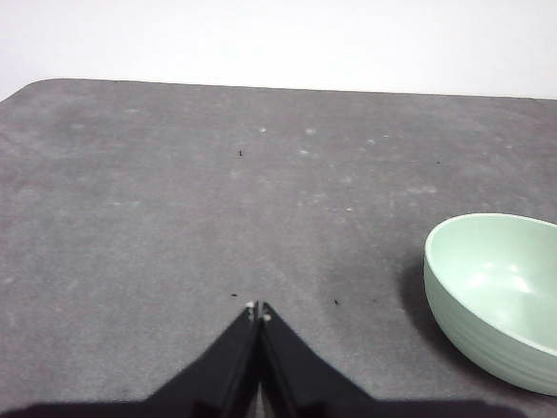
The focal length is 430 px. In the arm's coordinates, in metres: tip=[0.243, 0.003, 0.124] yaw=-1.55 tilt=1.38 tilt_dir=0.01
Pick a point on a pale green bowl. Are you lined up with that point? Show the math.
Pale green bowl: at (490, 270)
Going straight down, the gripper lands: below the picture
Error right in the picture ≈ 0.171 m
Error up in the picture ≈ 0.165 m
Picture right, in the arm's axes = (cos(yaw), sin(yaw)) = (cos(-1.55), sin(-1.55)) = (0.021, -1.000)
Picture up, in the arm's axes = (-sin(yaw), cos(yaw)) = (1.000, 0.021)
Move = error right × picture right + error up × picture up = 0.171 × (0.021, -1.000) + 0.165 × (1.000, 0.021) = (0.169, -0.168) m
Target = tip + move = (0.243, 0.003) + (0.169, -0.168) = (0.412, -0.165) m
Length of the move = √(0.169² + (-0.168)²) = 0.238 m
Lined up (within 0.02 m)? 0.238 ≥ 0.02, so no
